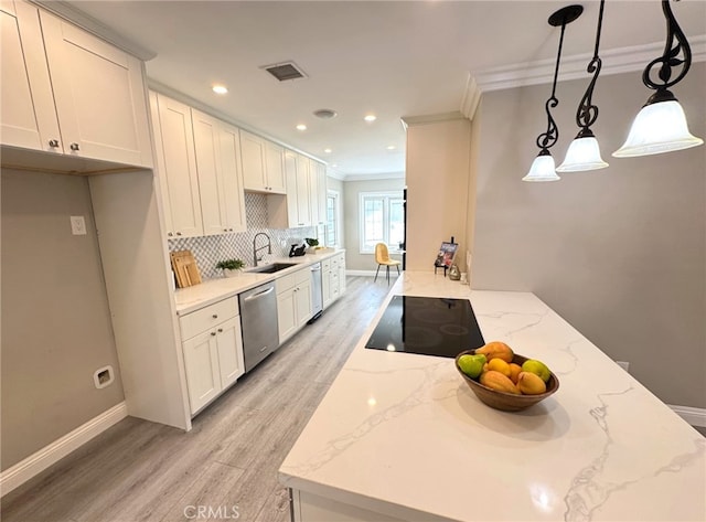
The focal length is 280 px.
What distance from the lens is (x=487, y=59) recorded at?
1.78 meters

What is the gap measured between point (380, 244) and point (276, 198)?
9.36 feet

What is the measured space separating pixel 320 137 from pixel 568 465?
359 centimetres

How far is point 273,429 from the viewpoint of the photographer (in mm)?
2062

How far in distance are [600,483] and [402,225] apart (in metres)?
6.31

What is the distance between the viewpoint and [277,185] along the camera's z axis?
3.63 m

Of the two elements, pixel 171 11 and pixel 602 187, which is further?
pixel 602 187

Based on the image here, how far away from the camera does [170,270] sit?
1.88 m

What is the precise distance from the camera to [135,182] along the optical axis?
5.99 ft

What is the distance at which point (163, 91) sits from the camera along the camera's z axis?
6.91 feet

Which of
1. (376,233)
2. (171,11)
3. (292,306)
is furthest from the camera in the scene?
(376,233)

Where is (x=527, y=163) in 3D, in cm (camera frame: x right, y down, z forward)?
(125, -69, 201)

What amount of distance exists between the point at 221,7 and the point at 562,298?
8.89 feet

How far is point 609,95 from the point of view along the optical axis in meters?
1.83

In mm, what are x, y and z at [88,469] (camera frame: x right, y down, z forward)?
(-1628, 1285, 1734)

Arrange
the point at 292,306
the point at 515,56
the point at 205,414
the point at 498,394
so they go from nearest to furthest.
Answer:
the point at 498,394
the point at 515,56
the point at 205,414
the point at 292,306

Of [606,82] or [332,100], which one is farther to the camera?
[332,100]

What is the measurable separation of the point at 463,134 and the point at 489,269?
4.53 feet

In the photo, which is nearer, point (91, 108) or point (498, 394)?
point (498, 394)

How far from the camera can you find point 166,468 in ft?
5.71

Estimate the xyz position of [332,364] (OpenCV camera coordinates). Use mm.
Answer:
(-215, 1094, 2971)

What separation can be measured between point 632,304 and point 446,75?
6.76 ft

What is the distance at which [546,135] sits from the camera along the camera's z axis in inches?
62.5
